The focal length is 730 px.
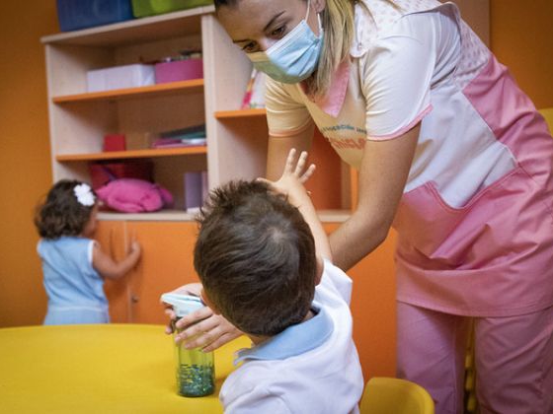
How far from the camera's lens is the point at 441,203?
132cm

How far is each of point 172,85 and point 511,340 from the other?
198 centimetres

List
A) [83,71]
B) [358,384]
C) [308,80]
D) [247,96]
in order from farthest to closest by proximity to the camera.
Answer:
[83,71] → [247,96] → [308,80] → [358,384]

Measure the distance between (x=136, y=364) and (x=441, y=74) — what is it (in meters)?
0.77

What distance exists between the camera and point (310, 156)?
2811 mm

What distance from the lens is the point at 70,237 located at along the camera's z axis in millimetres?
3074

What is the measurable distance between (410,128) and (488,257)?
1.07ft

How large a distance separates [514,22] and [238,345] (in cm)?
179

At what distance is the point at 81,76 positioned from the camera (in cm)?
344

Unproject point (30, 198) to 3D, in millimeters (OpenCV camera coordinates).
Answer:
(-1368, -47, 4025)

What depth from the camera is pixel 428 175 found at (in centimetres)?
130

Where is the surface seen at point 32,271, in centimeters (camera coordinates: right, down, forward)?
(-136, 36, 403)

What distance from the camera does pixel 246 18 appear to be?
1.18m

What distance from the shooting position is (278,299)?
0.89 m

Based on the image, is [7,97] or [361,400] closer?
[361,400]

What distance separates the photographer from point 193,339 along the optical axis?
44.2 inches

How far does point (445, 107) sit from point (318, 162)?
1.64 meters

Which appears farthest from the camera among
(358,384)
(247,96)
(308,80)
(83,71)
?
(83,71)

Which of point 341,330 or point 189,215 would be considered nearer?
point 341,330

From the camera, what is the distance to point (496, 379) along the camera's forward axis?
1340 mm

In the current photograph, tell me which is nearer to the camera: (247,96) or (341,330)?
(341,330)

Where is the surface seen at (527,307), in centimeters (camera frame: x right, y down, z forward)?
(45, 18, 130)

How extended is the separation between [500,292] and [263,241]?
621mm
